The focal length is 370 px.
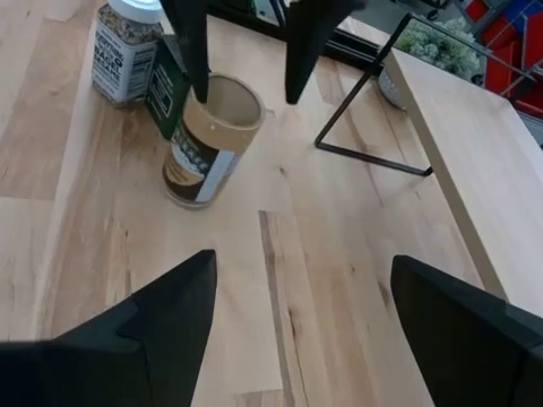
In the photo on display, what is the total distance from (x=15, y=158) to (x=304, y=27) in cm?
24.6

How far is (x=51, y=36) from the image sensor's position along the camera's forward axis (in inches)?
14.80

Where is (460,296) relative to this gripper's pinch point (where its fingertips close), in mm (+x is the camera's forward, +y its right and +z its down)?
(-32, 30, 1)

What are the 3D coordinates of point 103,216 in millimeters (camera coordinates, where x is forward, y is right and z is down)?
(297, -137, 11)

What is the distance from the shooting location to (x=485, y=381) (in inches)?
2.64

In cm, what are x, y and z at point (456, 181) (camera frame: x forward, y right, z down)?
(28.3, 14.3, -1.7)

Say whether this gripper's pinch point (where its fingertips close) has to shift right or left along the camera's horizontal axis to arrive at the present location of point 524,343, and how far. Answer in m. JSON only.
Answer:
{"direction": "right", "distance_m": 0.031}

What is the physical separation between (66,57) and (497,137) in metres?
0.45

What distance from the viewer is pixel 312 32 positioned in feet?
0.80

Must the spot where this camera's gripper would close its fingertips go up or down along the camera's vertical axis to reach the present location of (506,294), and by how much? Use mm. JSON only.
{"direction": "down", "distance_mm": 39}

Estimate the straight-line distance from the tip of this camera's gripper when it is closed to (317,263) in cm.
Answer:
26.7

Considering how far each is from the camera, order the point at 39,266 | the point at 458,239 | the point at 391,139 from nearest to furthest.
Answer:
the point at 39,266 → the point at 458,239 → the point at 391,139

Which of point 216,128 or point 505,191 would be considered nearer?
point 216,128

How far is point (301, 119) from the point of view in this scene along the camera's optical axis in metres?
0.49

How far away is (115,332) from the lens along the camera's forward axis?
0.06 m

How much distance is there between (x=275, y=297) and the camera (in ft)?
1.08

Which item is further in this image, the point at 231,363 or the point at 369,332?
the point at 369,332

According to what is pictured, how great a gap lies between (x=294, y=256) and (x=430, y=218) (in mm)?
242

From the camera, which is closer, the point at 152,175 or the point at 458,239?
the point at 152,175

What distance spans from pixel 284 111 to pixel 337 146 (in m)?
0.09

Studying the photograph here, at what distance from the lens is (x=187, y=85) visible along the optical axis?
31.5 centimetres

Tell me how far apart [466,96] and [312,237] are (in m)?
0.23

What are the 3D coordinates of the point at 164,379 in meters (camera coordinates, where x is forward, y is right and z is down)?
(0.068, -0.020, 0.033)

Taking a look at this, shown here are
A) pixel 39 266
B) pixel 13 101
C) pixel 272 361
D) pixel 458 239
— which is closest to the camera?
pixel 39 266

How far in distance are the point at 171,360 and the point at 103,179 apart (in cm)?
27.9

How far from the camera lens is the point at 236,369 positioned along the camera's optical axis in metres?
0.28

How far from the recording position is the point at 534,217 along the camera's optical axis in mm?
310
